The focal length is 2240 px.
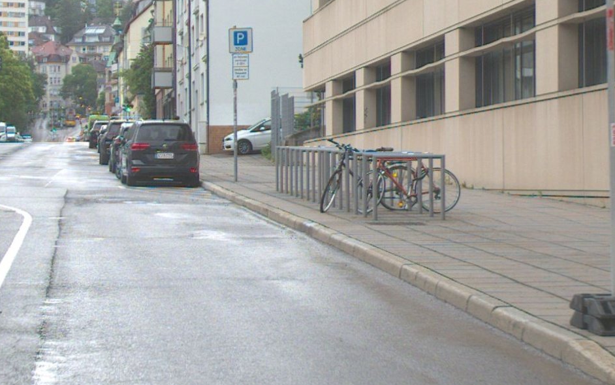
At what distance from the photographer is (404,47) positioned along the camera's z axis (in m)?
57.6

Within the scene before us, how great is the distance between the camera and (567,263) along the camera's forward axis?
68.4 ft

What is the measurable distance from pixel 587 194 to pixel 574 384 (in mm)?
23401

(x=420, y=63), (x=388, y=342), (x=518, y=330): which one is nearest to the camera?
(x=388, y=342)

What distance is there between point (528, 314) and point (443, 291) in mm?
3413

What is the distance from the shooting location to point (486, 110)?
4563 cm

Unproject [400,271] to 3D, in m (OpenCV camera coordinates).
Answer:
(0.89, 0.75, 21.50)

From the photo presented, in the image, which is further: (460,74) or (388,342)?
(460,74)

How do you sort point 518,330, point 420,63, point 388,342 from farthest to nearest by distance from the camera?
point 420,63 > point 518,330 > point 388,342

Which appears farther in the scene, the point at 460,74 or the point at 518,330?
the point at 460,74

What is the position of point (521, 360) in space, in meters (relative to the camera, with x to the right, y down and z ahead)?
(1.36, 1.06, 14.33)

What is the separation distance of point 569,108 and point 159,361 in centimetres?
2420

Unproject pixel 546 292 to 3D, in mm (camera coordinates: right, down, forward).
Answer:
(1890, 785, 17791)

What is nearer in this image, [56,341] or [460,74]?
[56,341]

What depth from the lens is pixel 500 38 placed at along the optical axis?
46.5 m

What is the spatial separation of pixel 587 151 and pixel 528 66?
10226mm

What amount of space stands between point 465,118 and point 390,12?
12.6 meters

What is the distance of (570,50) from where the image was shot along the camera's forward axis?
123 feet

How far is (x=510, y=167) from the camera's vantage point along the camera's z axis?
43.1 m

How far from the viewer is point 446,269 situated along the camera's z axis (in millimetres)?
20051

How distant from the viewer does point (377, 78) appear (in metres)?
62.9

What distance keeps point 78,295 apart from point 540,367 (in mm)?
6039

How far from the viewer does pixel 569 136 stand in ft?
123
